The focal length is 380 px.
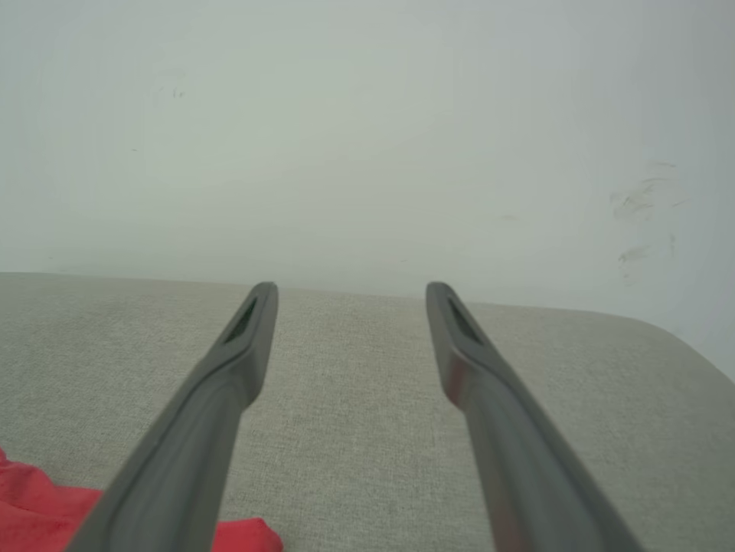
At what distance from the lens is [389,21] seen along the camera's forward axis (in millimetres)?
522

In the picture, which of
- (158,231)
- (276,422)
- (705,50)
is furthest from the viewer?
(158,231)

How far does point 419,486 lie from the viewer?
253mm

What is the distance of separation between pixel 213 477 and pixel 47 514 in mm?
244

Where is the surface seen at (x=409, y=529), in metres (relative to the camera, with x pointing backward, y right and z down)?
(-0.228, 0.025, 0.154)

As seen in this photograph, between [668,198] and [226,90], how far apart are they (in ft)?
2.311

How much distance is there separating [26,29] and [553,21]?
832mm

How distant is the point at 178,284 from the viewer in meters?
0.535

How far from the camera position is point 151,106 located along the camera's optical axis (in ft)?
1.983

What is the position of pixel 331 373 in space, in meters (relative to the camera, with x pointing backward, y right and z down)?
(-0.347, -0.033, 0.090)

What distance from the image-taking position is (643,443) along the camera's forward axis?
11.75 inches

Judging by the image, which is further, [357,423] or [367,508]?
[357,423]

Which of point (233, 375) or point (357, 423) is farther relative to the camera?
point (357, 423)

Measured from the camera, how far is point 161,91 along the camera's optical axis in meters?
0.593

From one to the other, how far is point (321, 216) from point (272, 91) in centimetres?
21.1

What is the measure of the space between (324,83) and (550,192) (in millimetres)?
388

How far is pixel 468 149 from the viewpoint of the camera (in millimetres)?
583

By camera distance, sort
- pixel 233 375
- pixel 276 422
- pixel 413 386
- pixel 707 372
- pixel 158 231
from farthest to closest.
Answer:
pixel 158 231, pixel 707 372, pixel 413 386, pixel 276 422, pixel 233 375

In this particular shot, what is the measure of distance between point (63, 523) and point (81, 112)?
2.261 ft

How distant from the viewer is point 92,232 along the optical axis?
72.7 cm

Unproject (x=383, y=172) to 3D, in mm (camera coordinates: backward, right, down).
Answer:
(-611, 26, -168)

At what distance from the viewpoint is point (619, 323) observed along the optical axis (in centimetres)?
48.5

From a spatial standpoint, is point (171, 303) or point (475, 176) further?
point (475, 176)
